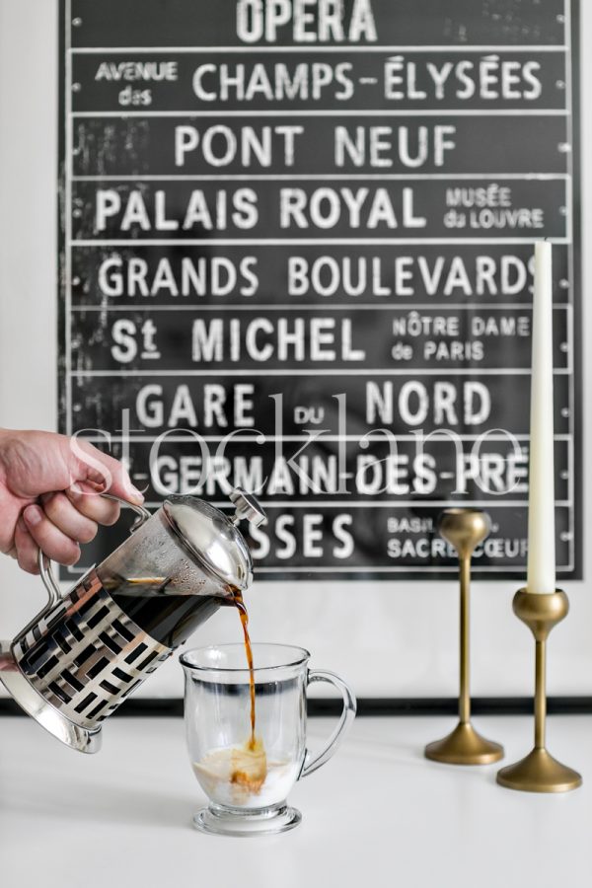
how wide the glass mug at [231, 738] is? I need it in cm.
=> 12.9
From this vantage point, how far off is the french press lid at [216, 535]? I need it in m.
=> 0.919
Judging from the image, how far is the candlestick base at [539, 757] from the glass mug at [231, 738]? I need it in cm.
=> 23.0
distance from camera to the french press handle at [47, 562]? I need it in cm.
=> 103.2
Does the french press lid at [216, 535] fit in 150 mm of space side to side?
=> Yes.
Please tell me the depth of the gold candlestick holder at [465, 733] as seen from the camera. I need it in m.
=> 1.091
